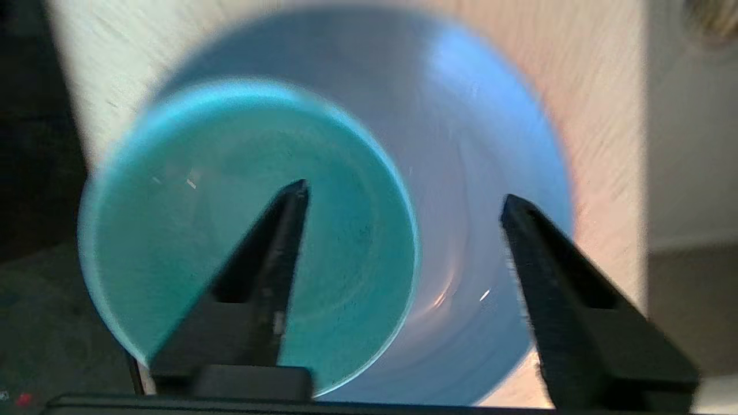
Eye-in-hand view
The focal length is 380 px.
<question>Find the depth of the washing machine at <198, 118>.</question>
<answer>I don't see any washing machine in this image.</answer>
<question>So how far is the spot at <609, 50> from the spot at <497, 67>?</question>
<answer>It comes to 0.065 m.</answer>
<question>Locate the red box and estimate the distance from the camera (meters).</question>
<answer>I can't tell, because I don't see any red box.</answer>
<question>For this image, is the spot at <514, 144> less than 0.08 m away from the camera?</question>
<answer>no</answer>
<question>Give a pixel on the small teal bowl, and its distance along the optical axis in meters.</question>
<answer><191, 231>, 0.176 m</answer>
